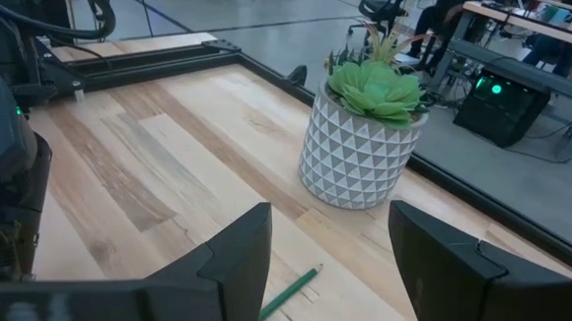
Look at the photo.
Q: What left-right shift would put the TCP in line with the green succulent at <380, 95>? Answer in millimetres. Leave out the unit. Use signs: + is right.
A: 69
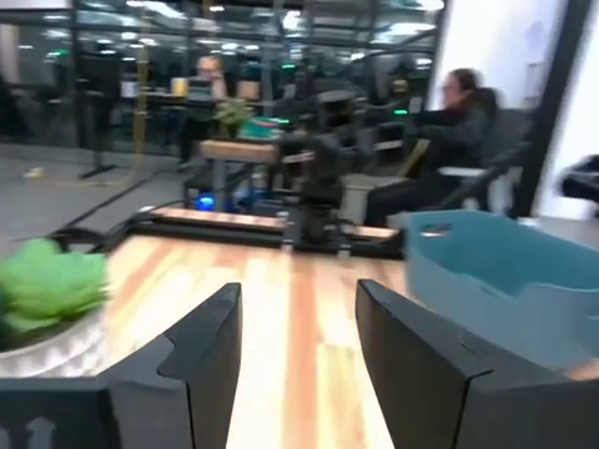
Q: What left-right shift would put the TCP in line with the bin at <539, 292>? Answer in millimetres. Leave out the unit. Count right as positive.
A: 293
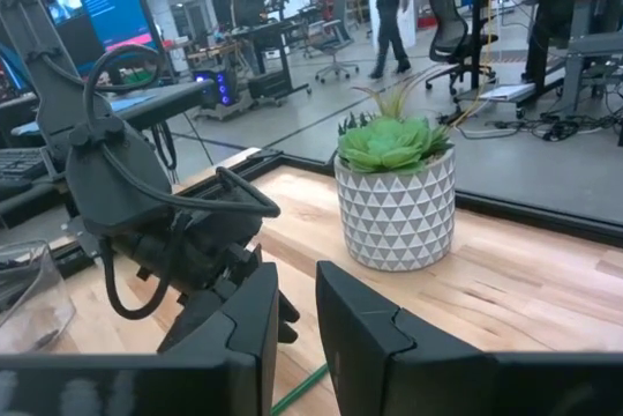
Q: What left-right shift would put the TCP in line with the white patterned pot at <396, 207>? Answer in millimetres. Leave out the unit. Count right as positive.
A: 131
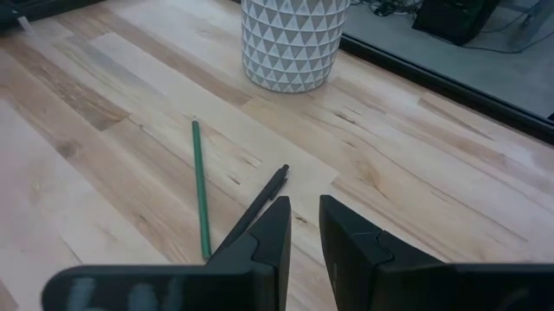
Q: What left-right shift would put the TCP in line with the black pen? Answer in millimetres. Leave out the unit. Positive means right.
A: -11
